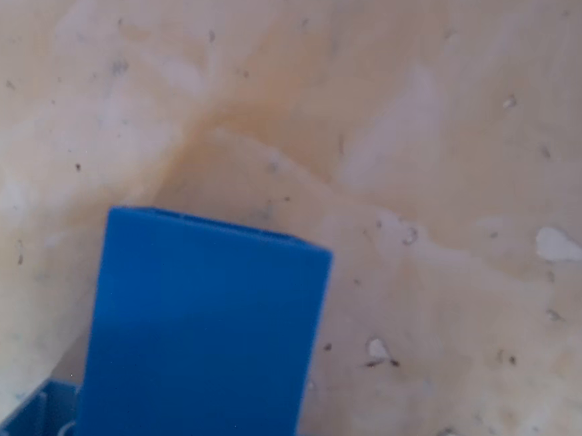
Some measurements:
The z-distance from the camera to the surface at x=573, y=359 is 4 inches.
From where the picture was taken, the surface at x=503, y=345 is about 4 inches away.
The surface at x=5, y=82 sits 3 inches from the camera.
